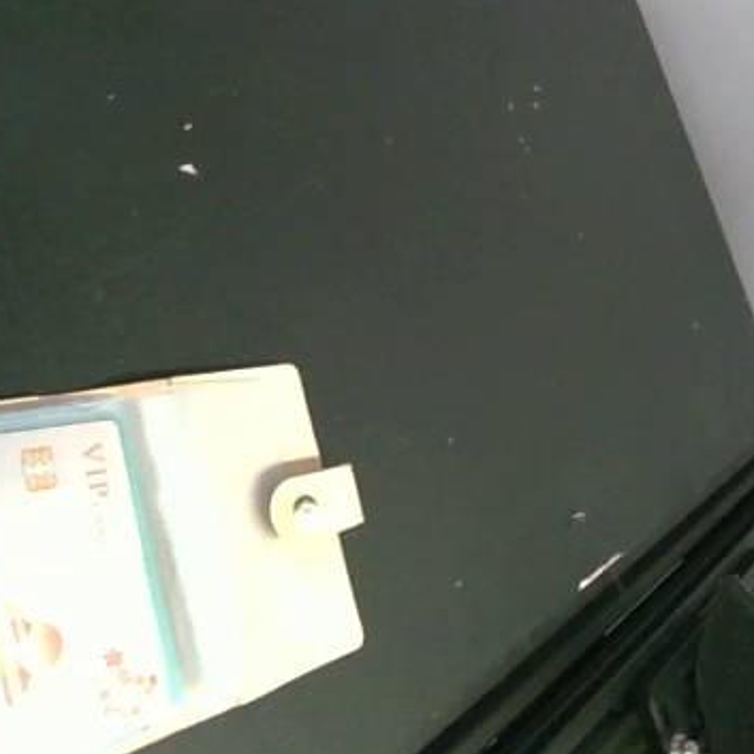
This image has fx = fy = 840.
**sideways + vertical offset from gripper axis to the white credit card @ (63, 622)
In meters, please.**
Left by 0.069 metres, then down by 0.091 metres

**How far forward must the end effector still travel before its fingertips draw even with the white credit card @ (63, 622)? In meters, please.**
About 0.094 metres

